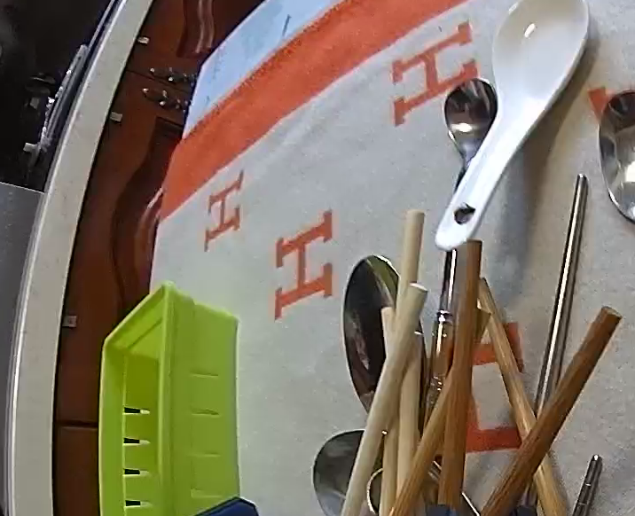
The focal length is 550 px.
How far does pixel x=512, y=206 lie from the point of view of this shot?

7.1 in

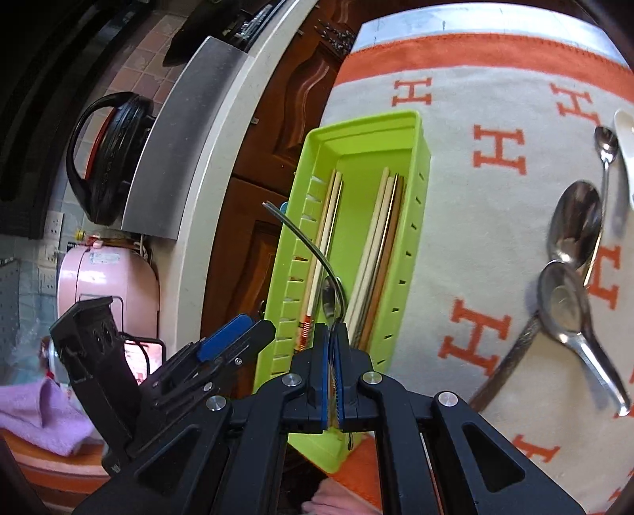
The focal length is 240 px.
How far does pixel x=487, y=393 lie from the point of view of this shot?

5.2 in

